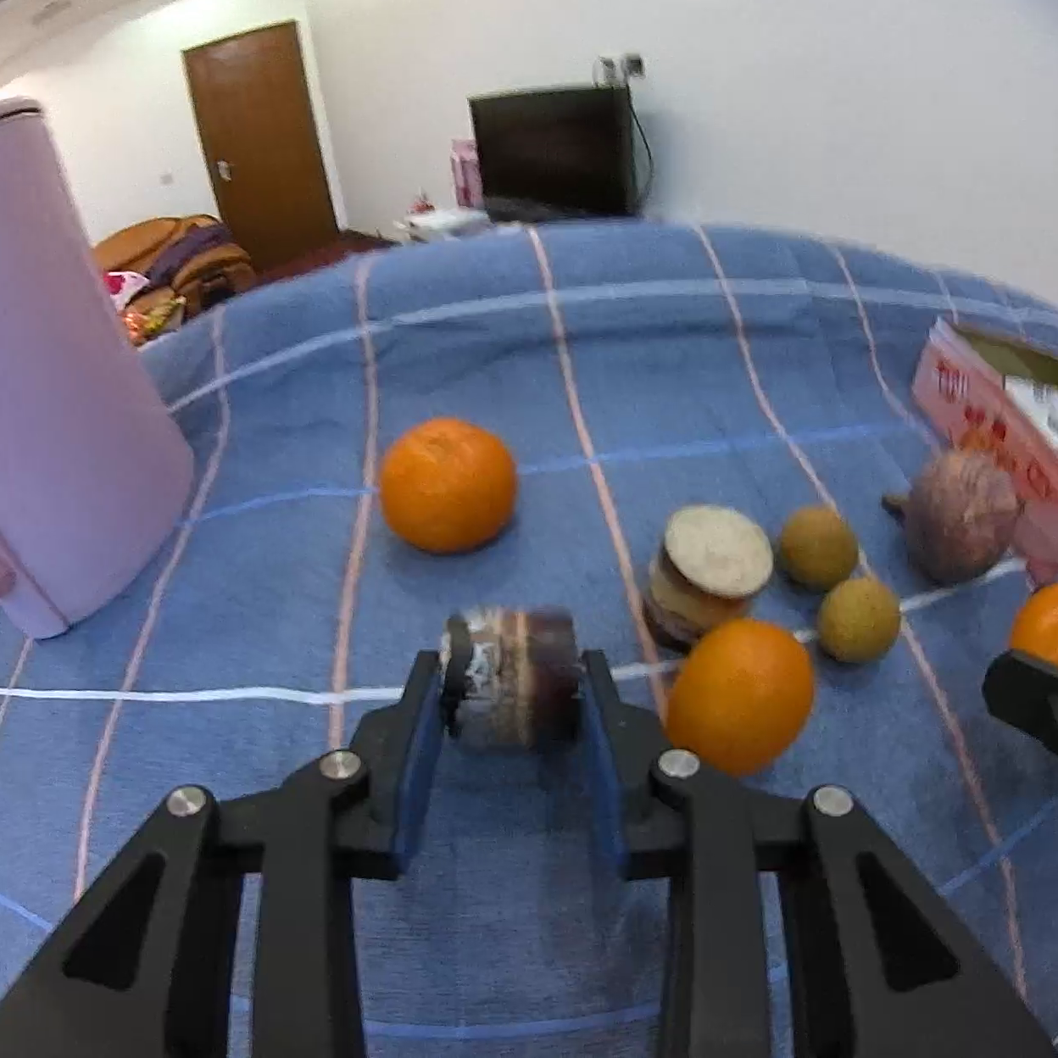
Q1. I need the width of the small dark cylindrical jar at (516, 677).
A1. 2.8 cm, roughly.

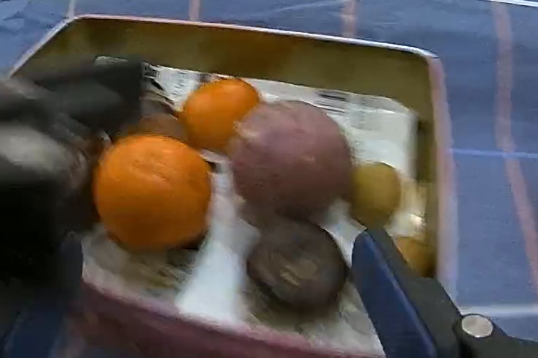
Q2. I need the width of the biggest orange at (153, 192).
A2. 4.6 cm, roughly.

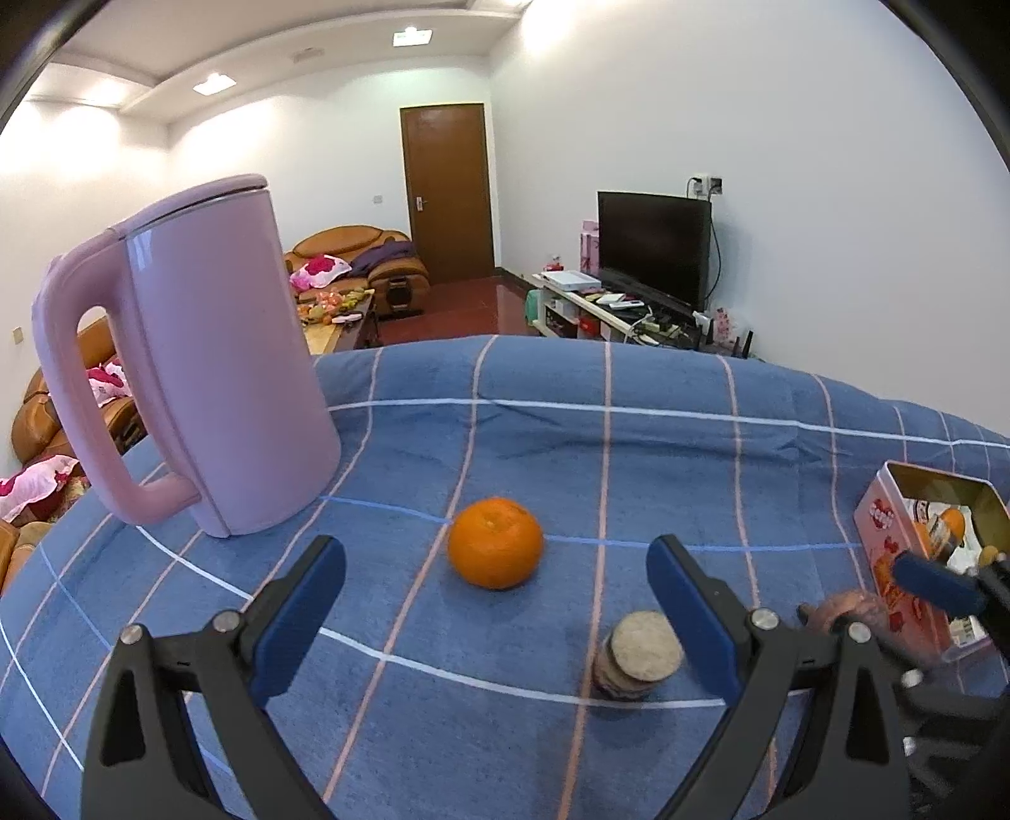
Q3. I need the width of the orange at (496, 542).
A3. 4.7 cm, roughly.

